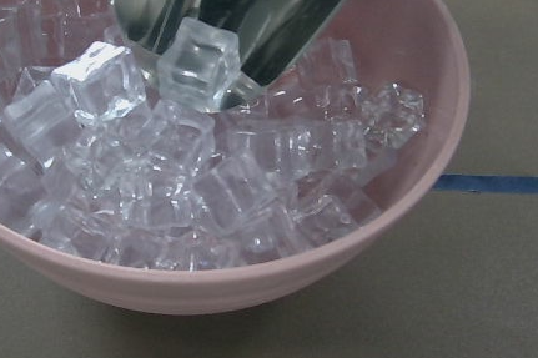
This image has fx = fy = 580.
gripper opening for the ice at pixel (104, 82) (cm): 2.7
